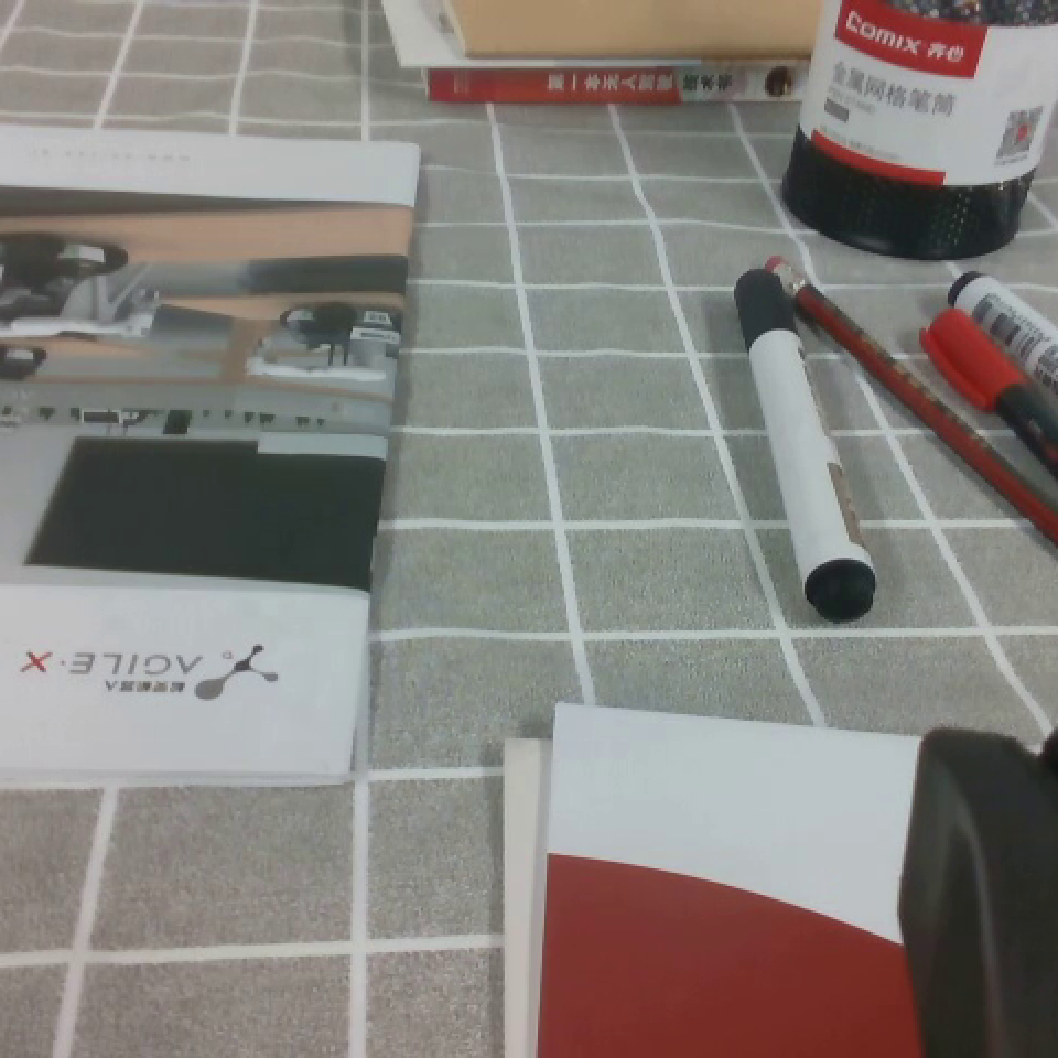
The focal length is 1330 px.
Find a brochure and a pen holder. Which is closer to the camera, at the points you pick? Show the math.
Brochure: at (106, 441), depth ≈ 34.4 cm
Pen holder: at (933, 122), depth ≈ 42.2 cm
Depths: 34.4 < 42.2
Answer: brochure
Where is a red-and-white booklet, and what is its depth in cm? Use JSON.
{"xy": [704, 929], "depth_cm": 24.2}
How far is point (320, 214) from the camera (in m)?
0.448
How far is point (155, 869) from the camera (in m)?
0.250
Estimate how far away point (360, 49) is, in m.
0.564
